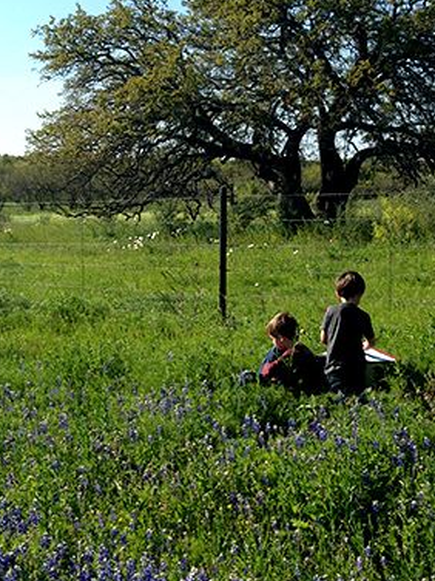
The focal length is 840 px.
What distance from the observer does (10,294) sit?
13967 mm

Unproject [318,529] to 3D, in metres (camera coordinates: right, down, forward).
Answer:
(0.56, 1.31, 4.69)

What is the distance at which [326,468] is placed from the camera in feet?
16.9

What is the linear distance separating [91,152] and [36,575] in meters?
24.0

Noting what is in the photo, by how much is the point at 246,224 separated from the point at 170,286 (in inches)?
323

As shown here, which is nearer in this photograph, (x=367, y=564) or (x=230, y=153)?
(x=367, y=564)

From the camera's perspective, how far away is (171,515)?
5.19 metres

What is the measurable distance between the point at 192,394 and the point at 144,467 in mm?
1302

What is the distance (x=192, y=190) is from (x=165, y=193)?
1.03 meters

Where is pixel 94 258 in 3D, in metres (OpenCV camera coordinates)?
(-2.94, -0.78, 20.34)

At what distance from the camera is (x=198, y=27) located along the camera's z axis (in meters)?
29.8

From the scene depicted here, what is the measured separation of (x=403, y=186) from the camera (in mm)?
27923

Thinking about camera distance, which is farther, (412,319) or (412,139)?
(412,139)

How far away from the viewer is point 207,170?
28914 millimetres

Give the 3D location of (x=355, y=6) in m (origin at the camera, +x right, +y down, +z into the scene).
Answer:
(4.33, -8.90, 25.70)

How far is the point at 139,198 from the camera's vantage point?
27229mm

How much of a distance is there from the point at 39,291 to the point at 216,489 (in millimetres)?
9859

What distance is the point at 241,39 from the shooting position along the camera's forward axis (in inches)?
1058

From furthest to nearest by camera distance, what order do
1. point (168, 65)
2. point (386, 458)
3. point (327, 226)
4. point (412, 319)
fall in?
1. point (168, 65)
2. point (327, 226)
3. point (412, 319)
4. point (386, 458)

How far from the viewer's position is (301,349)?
23.9 feet

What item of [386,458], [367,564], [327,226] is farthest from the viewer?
[327,226]

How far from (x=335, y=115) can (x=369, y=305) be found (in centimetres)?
1562

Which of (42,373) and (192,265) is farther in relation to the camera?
(192,265)
